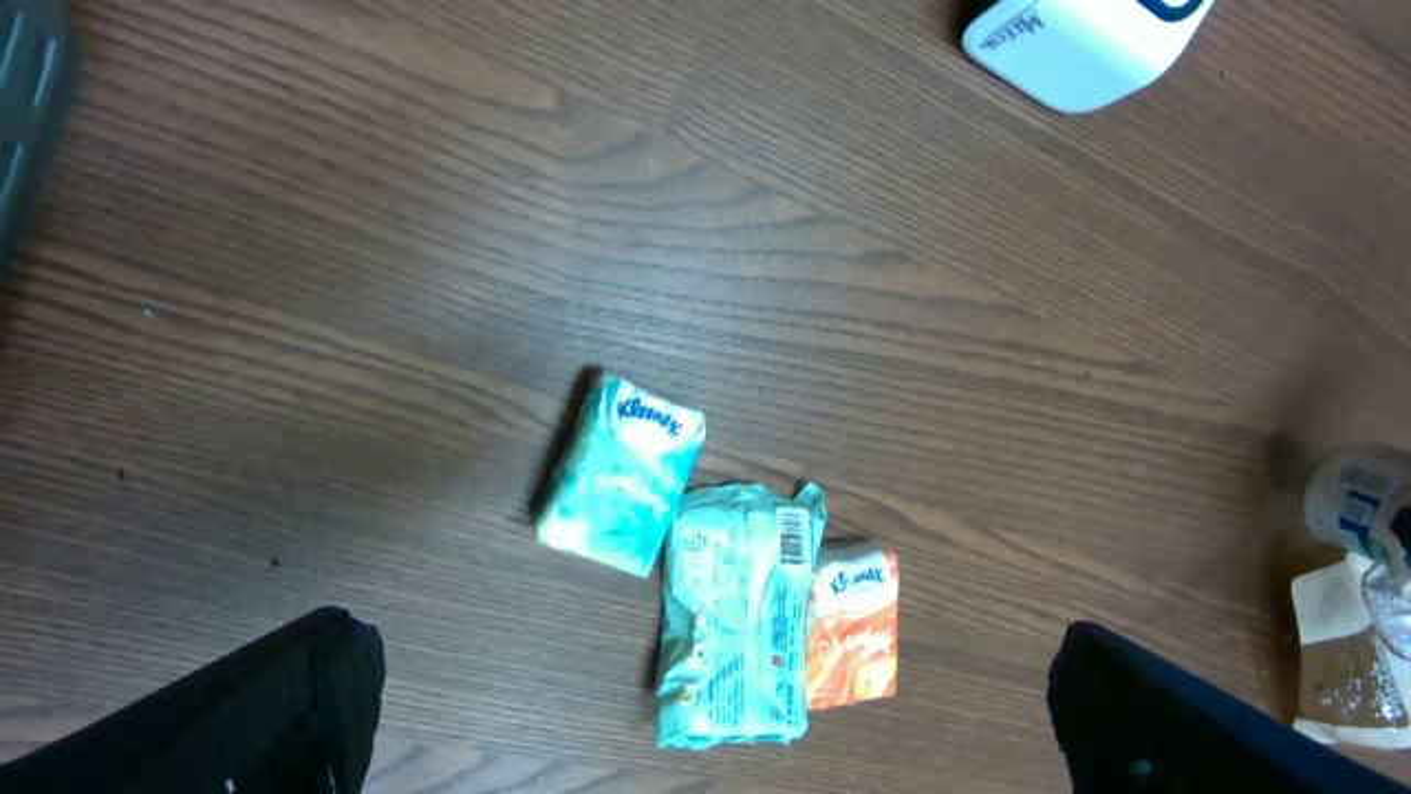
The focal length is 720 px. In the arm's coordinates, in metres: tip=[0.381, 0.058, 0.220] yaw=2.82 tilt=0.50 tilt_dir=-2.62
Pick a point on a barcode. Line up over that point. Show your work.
Barcode: at (790, 517)
Going straight down, the gripper lands at: (524, 427)
Gap right in the image ≈ 0.116 m
Gap up in the image ≈ -0.042 m
Image right, in the arm's axes = (cos(yaw), sin(yaw)) = (cos(2.82), sin(2.82)) = (-0.949, 0.316)
Image up, in the arm's axes = (-sin(yaw), cos(yaw)) = (-0.316, -0.949)
Move = gap right × image right + gap up × image up = 0.116 × (-0.949, 0.316) + (-0.042) × (-0.316, -0.949) = (-0.097, 0.077) m
Target = tip + move = (0.381, 0.058) + (-0.097, 0.077) = (0.284, 0.135) m
Distance to move = √((-0.097)² + 0.077²) = 0.124 m
Already lined up (within 0.02 m)? 0.124 ≥ 0.02, so no
